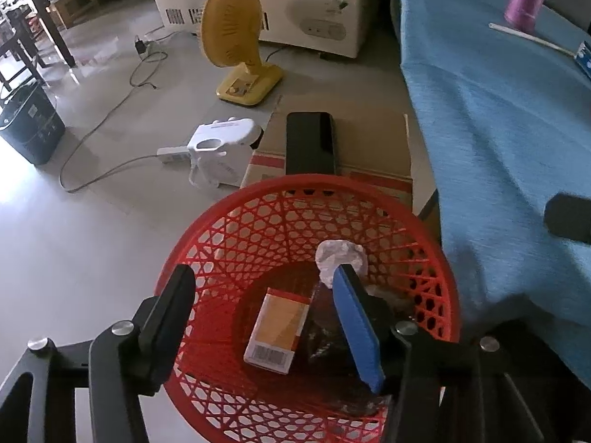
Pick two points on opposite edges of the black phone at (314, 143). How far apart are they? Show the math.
Real size ≈ 7.1 cm
Endpoints: (285, 143), (335, 143)
Size in pixels = 335 − 285 = 50 px
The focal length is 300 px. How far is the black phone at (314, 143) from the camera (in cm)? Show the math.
Depth = focal length × real size ÷ size in pixels = 300 × 7.1 ÷ 50 = 42.6 cm
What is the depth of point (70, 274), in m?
0.823
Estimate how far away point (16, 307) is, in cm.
77.8
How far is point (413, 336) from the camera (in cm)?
6.9
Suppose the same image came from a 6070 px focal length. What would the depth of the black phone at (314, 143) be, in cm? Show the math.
Depth = focal length × real size ÷ size in pixels = 6070 × 7.1 ÷ 50 = 861.9 cm
